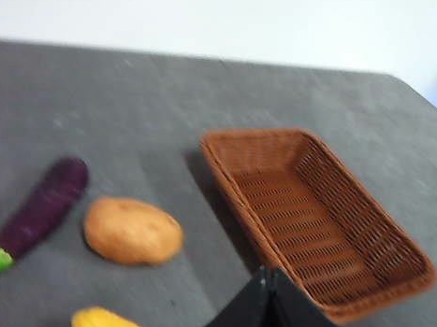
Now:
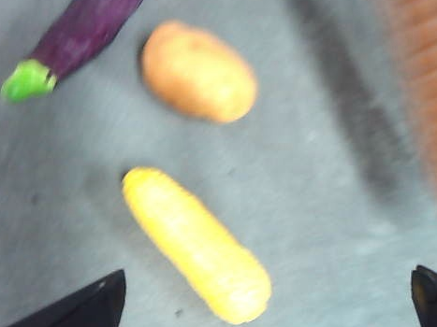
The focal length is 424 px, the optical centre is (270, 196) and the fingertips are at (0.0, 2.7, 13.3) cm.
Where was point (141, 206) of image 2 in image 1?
out of view
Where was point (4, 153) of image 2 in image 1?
out of view
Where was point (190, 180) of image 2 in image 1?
[136, 316]
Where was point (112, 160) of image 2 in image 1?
[63, 312]
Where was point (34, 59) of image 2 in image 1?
out of view
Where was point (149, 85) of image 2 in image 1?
[91, 246]
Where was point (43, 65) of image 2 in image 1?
[1, 246]
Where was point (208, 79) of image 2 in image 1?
[137, 230]
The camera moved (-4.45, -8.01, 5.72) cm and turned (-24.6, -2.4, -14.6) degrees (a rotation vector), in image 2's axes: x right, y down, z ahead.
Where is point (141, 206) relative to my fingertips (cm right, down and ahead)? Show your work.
Same point in image 1: out of view, so can't triangulate
Estimated depth ≈ 28.8 cm
Right of the camera = (x − centre x) × depth / focal length = (141 − 270) × 28.8 / 424 = -8.8 cm
Down from the camera = (y − centre y) × depth / focal length = (206 − 196) × 28.8 / 424 = 0.7 cm
Offset = (right, down, depth) − fingertips = (-8.8, 0.7, 28.8) − (0.0, 2.7, 13.3) = (-8.8, -2.0, 15.5) cm
Between the fingers? no
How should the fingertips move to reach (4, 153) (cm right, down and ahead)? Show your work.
Same point in image 1: out of view, so can't triangulate
Estimated depth ≈ 28.8 cm
Right of the camera ≈ -17.9 cm
Down from the camera ≈ -2.9 cm
Offset = (right, down, depth) − fingertips = (-17.9, -2.9, 28.8) − (0.0, 2.7, 13.3) = (-17.9, -5.6, 15.5) cm
Between the fingers? no
